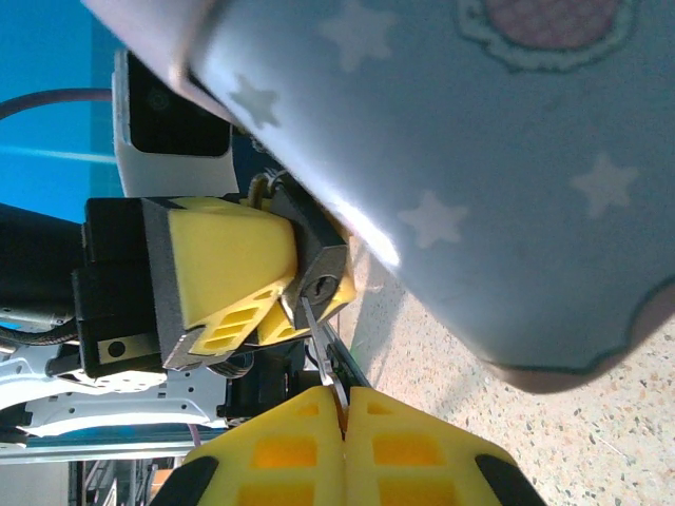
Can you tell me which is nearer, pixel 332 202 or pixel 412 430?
pixel 332 202

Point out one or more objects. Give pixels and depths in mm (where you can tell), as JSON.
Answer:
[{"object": "tin", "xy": [475, 157], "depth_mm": 42}, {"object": "padlock", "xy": [313, 259], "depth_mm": 106}, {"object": "keyway", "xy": [322, 287], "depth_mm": 118}, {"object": "key", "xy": [324, 344]}]

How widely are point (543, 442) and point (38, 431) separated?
45.6cm

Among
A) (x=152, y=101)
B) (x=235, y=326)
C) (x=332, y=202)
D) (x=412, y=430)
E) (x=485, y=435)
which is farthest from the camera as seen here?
(x=485, y=435)

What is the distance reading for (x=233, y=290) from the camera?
0.108m

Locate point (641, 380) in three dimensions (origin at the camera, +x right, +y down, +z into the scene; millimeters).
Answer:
(112, 46, 151)

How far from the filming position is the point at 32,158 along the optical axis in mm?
678

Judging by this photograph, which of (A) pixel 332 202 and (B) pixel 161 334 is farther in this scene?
(B) pixel 161 334

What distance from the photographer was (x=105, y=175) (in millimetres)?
707

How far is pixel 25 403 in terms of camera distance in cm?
40.2

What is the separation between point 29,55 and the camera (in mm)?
655

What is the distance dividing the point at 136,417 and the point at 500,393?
36.9cm

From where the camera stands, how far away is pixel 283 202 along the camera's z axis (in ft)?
0.374

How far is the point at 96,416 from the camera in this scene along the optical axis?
1.361 feet

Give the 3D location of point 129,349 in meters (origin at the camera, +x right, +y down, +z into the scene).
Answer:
(-0.081, 0.036, 0.158)

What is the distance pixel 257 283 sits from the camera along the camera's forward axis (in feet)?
0.352

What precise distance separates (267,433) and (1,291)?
0.620ft

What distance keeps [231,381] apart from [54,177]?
511mm
